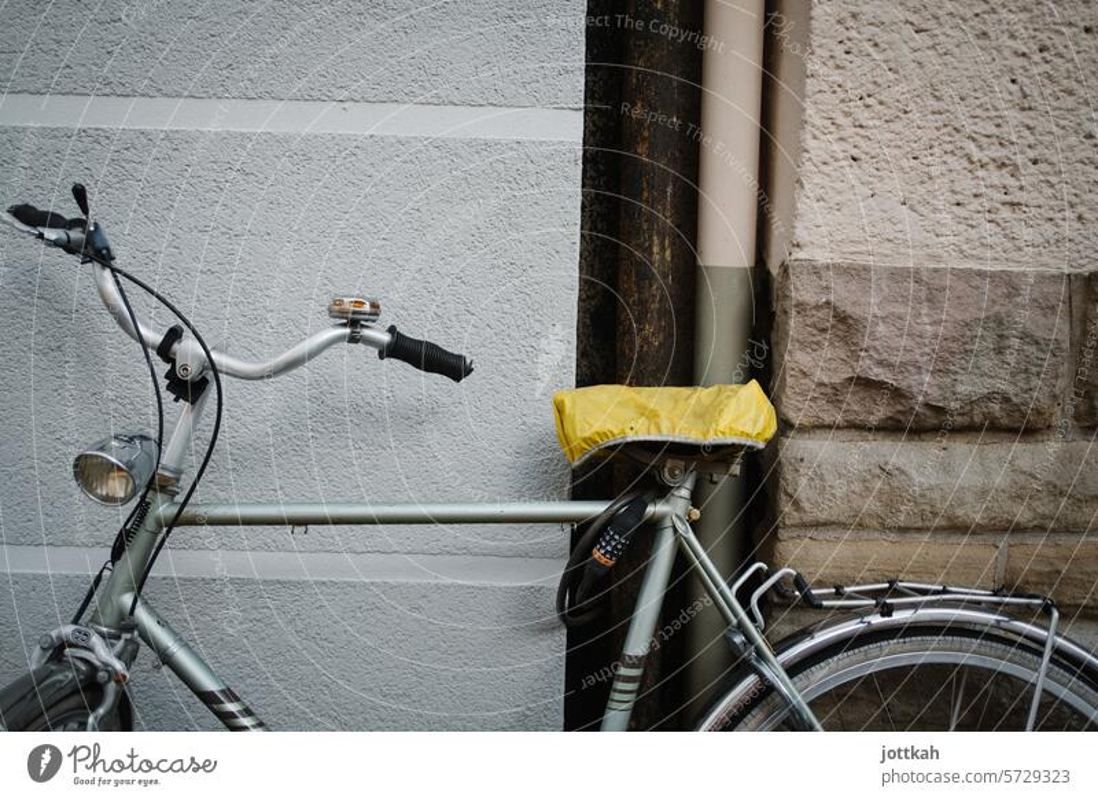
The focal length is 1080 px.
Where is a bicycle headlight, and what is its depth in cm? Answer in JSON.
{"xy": [115, 467], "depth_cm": 126.4}
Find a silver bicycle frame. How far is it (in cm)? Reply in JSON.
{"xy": [382, 514], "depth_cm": 141.2}
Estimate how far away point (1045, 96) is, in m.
1.54
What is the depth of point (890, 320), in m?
1.54
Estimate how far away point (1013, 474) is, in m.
1.56
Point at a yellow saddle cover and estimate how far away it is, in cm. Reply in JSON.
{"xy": [660, 416], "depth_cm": 138.7}
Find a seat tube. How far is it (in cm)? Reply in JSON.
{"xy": [645, 614], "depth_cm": 145.1}
